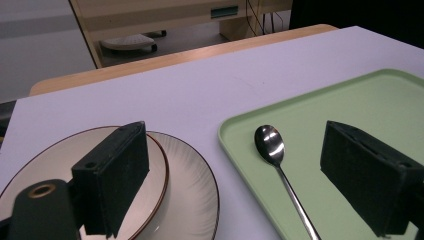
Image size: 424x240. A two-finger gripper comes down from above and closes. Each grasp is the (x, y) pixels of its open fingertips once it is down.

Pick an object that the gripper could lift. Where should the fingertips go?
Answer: [[247, 148], [290, 146]]

